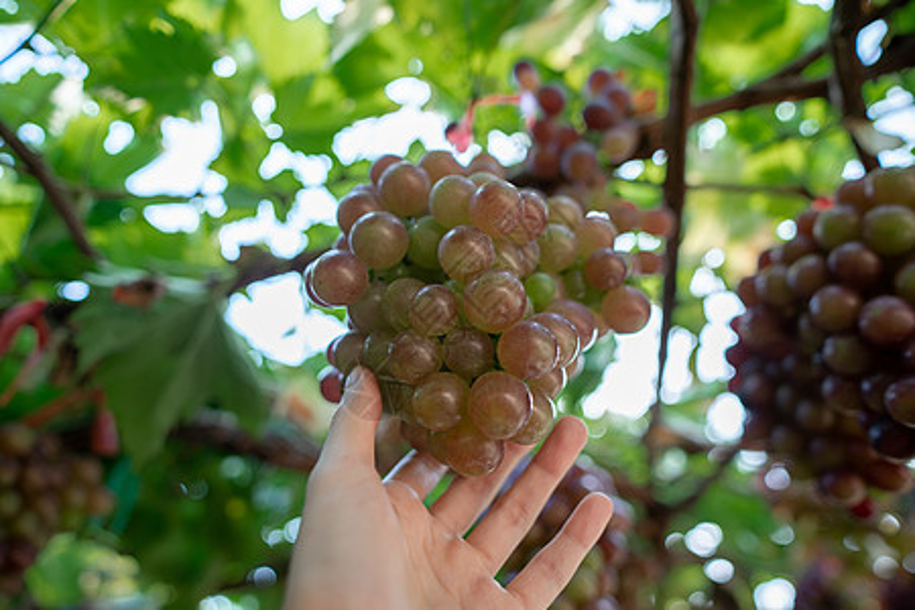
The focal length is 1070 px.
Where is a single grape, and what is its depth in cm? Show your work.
Location: (499, 405)
Endpoints: (493, 371), (505, 438)
Apparent size = sqrt((505 - 493)**2 + (438 - 371)**2) = 68 px
Actual size ~ 2.5 cm
Distance = focal length * actual size / apparent size = 1070 * 2.5 / 68 = 39.3 cm
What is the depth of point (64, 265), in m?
0.732
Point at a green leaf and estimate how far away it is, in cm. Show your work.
Location: (163, 364)
Endpoints: (76, 338), (263, 397)
Apparent size = sqrt((263 - 76)**2 + (397 - 338)**2) = 196 px
Actual size ~ 12.5 cm
Distance = focal length * actual size / apparent size = 1070 * 12.5 / 196 = 68.2 cm
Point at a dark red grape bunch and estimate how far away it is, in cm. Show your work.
Location: (468, 301)
Endpoints: (338, 220), (578, 371)
Apparent size = sqrt((578 - 338)**2 + (371 - 220)**2) = 284 px
Actual size ~ 11.0 cm
Distance = focal length * actual size / apparent size = 1070 * 11.0 / 284 = 41.4 cm
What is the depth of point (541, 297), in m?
0.439
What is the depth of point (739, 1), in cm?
72.7
